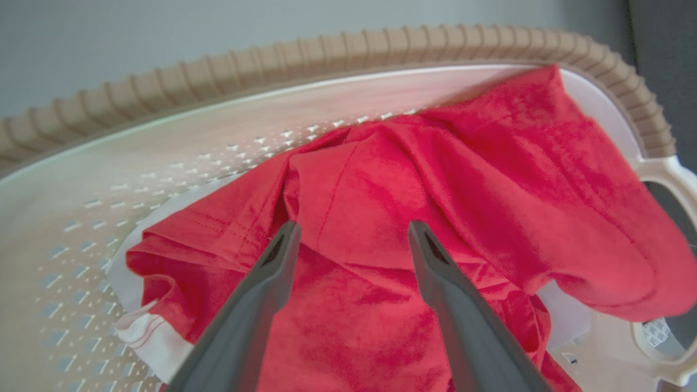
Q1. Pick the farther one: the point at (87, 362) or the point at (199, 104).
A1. point at (87, 362)

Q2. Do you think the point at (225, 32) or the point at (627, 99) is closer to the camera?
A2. point at (627, 99)

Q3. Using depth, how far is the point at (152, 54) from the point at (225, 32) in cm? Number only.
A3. 5.8

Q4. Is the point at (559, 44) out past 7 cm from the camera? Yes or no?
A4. yes

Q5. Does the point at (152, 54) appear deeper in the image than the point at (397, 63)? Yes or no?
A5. yes

